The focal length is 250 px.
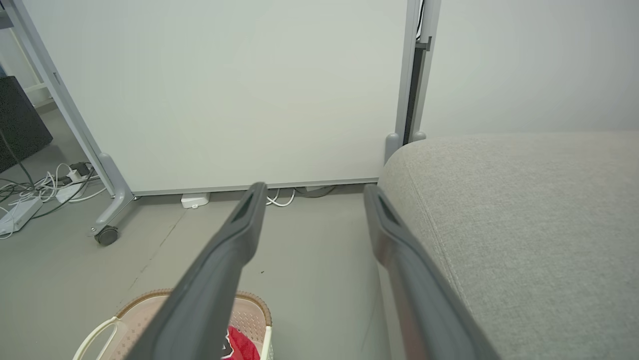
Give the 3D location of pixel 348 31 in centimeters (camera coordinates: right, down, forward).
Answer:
(7.6, -35.5, 58.2)

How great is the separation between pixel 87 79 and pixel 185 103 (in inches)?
10.87

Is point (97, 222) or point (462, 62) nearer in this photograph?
point (462, 62)

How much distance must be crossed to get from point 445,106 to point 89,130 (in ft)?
3.540

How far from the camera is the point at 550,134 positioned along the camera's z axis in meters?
0.427

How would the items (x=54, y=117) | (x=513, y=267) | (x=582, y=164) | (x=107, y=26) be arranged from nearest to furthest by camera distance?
1. (x=513, y=267)
2. (x=582, y=164)
3. (x=107, y=26)
4. (x=54, y=117)

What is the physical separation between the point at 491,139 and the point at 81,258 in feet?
3.699

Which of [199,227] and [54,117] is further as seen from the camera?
[54,117]

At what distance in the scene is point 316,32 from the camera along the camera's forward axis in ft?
1.918

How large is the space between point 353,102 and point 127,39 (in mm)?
603

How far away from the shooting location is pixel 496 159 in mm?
355

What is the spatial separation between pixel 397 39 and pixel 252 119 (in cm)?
43.8

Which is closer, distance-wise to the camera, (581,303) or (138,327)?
(581,303)

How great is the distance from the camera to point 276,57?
2.020ft

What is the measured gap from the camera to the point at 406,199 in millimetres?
362

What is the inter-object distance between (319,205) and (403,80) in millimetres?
464

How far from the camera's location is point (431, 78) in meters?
0.638

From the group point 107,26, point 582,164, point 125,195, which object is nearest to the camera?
point 582,164

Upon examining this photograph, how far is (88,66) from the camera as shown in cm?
62.6

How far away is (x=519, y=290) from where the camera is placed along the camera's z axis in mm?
200

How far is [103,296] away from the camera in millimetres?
610

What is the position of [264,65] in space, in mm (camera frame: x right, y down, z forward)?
(-135, -293, 627)

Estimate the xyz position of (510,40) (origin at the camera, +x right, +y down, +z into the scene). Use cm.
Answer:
(47.8, -34.0, 57.6)
